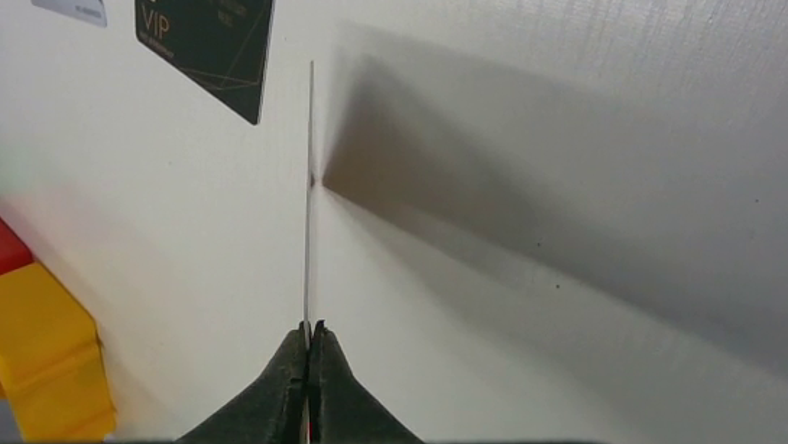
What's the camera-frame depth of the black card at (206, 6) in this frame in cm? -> 21.1 centimetres
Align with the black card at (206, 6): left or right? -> left
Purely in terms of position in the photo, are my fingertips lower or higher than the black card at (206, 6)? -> lower
